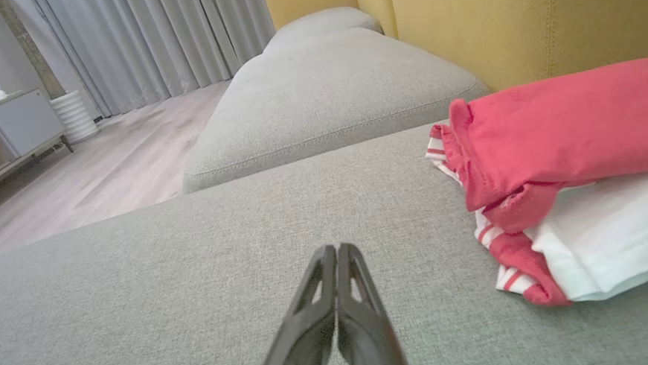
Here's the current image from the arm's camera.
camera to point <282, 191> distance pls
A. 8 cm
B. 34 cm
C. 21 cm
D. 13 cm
B. 34 cm

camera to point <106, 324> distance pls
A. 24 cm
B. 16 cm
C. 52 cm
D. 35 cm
A. 24 cm

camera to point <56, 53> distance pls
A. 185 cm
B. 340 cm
B. 340 cm

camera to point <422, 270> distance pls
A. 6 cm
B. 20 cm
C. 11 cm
B. 20 cm

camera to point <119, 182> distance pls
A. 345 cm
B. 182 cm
B. 182 cm

